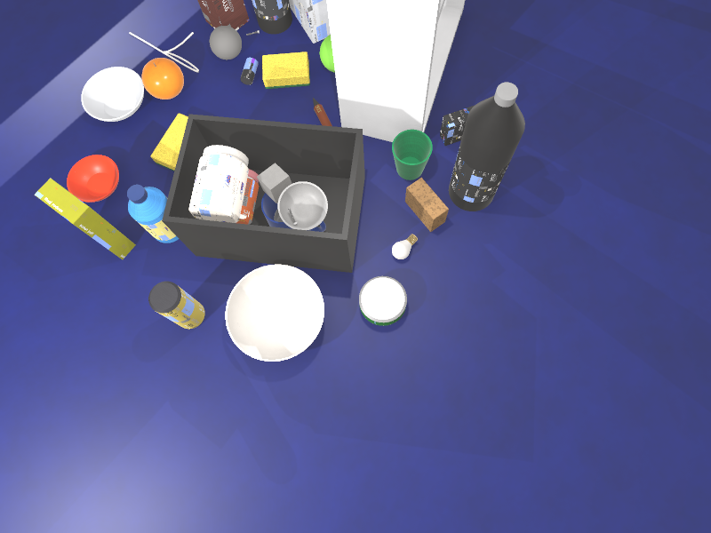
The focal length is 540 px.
At what distance from the camera does the bowl at (302, 205) appear in inches?
Answer:
Around 36.7 inches
Taking 100 inches as the threshold, is the spot at pixel (257, 109) beyond it from the camera?
Answer:
No
Distance from camera to the bottle at (150, 211): does it exceed 70 inches?
Answer:
No
What's the distance from my viewpoint to the spot at pixel (677, 169) in inches?
Answer:
Around 41.2 inches
Find out if the ball at (225, 43) is farther than 20 inches from the camera
Answer:
Yes
Where along the depth axis is the spot at pixel (116, 23), counting from the camera in inches?
Answer:
Around 47.8 inches
